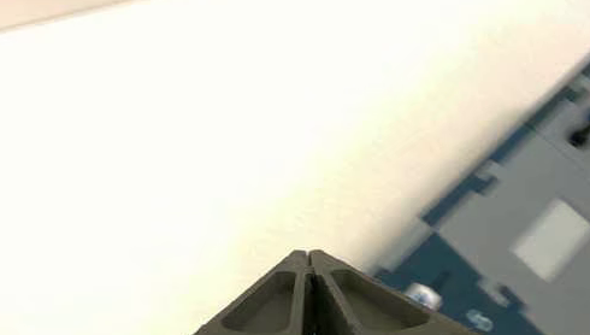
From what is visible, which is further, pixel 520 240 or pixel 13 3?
pixel 13 3

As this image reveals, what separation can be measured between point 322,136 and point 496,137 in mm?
141

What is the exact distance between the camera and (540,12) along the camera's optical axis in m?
0.49

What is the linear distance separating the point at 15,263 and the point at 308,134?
0.748 ft

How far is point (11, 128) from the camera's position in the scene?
0.39m

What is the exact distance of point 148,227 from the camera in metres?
0.36

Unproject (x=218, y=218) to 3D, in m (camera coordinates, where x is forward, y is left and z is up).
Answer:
(0.368, 0.054, -0.036)

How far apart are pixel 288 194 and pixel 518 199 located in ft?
0.51

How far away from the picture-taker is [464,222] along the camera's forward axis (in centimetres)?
29.6

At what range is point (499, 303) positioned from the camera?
27.6 centimetres

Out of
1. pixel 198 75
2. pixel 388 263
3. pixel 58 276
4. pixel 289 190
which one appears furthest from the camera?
pixel 198 75

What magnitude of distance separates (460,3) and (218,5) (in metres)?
0.22

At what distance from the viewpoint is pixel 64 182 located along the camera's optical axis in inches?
14.52

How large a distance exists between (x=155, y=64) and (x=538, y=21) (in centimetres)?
34.6

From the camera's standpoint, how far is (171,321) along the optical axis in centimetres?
33.2

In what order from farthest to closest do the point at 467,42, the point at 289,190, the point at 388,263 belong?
the point at 467,42 > the point at 289,190 > the point at 388,263

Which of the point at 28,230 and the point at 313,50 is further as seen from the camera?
the point at 313,50

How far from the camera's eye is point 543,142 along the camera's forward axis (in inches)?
12.78

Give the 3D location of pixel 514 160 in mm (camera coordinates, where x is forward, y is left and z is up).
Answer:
(317, -131, 4)

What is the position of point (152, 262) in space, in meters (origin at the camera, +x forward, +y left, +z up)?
(0.349, 0.097, -0.064)

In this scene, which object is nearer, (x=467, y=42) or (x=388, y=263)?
(x=388, y=263)

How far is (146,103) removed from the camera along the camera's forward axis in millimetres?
407

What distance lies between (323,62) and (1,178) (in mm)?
265
